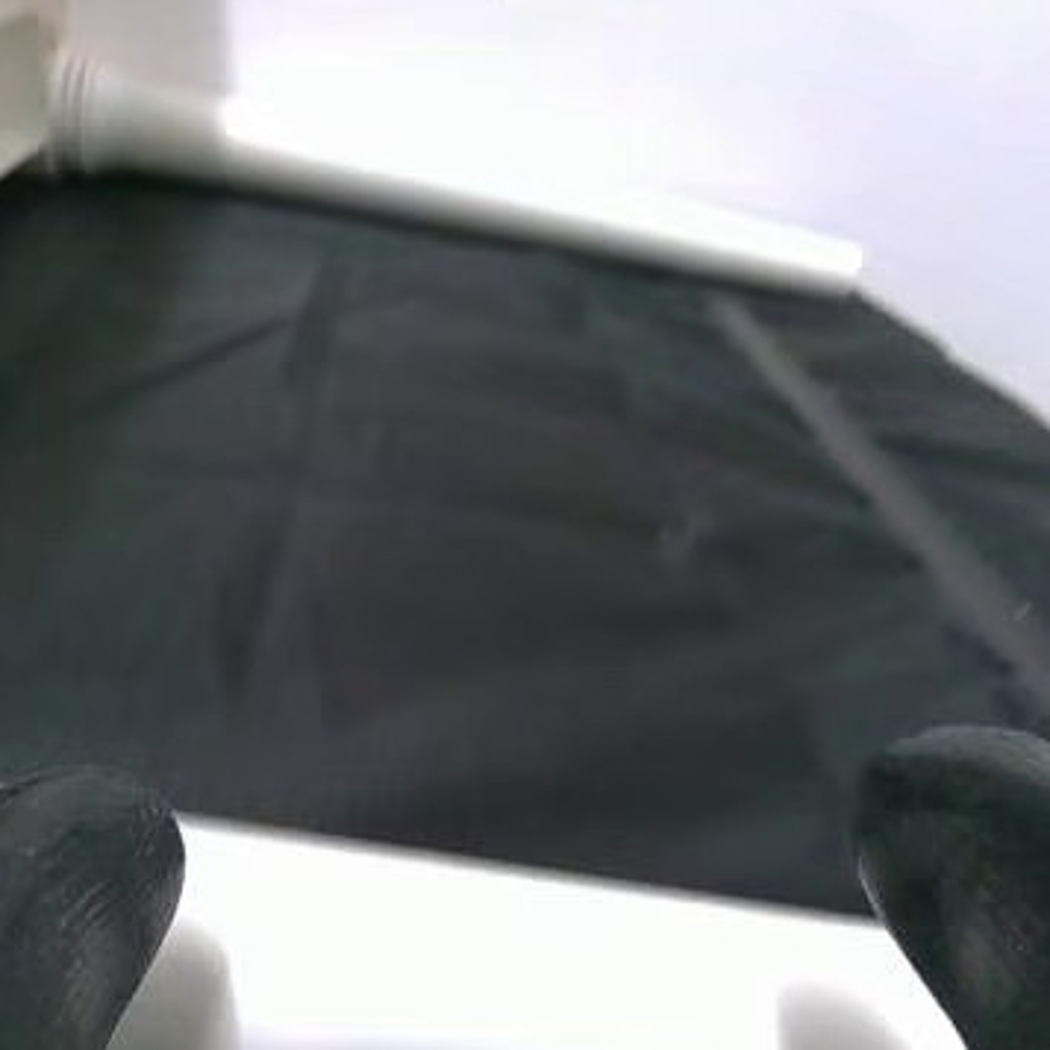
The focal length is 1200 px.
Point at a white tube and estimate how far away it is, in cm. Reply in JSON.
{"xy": [110, 119], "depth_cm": 51.0}
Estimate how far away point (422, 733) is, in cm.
20.1
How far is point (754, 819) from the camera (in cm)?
19.8
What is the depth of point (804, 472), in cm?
35.0
